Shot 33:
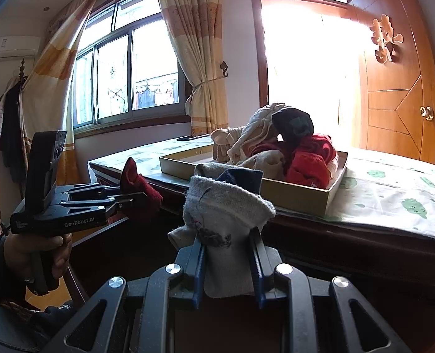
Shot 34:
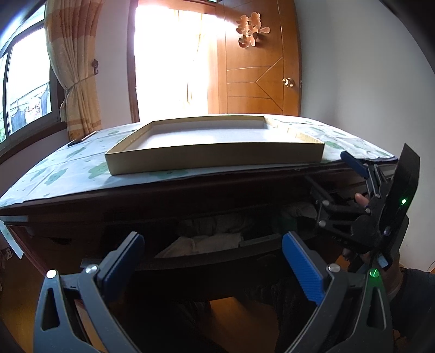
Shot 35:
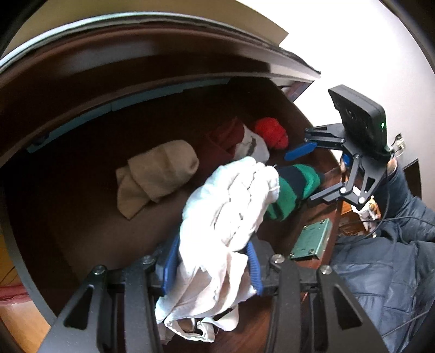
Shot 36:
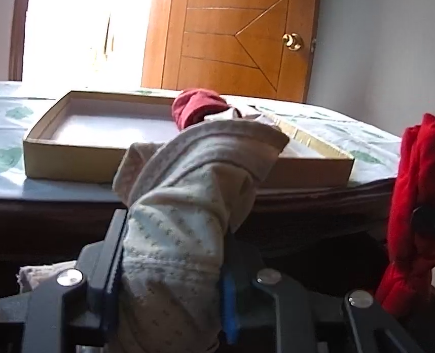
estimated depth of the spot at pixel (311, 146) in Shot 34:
7.3 inches
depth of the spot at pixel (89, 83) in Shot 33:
61.6 inches
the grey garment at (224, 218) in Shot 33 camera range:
3.9 inches
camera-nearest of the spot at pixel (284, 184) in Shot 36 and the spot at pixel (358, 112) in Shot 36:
the spot at pixel (284, 184) in Shot 36
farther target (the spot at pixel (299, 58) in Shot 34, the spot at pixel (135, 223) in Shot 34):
the spot at pixel (299, 58) in Shot 34
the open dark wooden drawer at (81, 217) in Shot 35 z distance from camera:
4.9 inches
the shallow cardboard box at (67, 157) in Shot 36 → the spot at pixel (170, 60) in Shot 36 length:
54.6 inches
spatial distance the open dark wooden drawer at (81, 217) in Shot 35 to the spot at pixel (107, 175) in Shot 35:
2.1 inches
